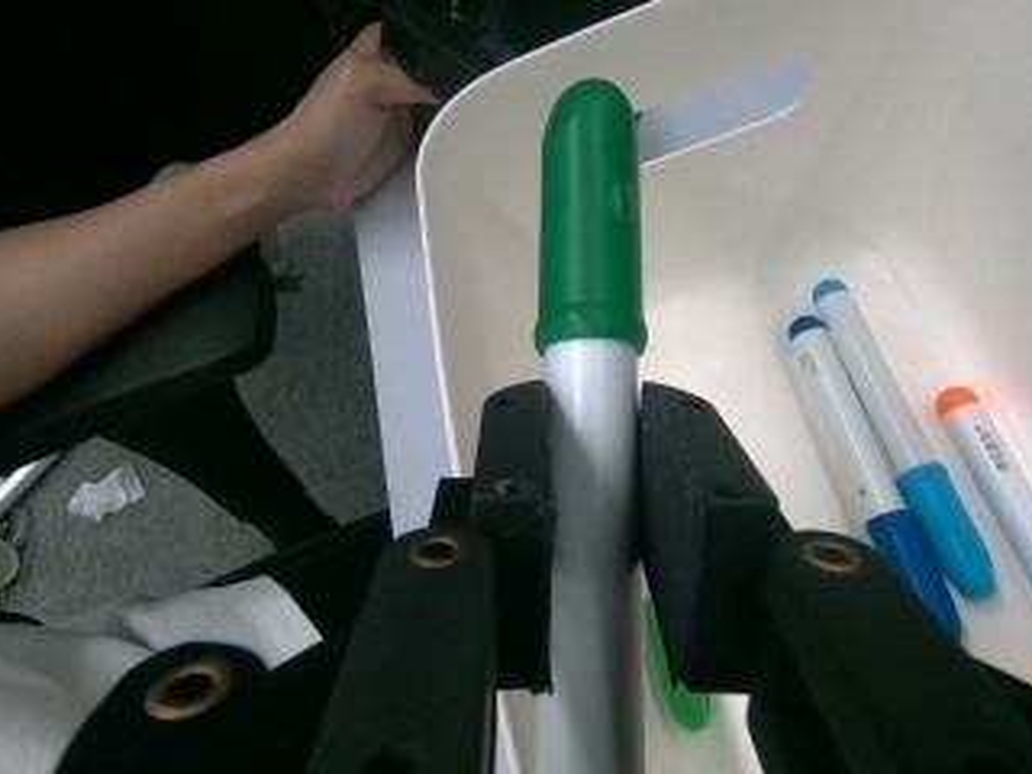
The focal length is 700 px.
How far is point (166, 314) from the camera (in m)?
0.379
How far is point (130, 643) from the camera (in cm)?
41.3
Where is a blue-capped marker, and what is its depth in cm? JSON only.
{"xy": [917, 472], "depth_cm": 24.8}
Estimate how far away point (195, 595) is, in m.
0.446
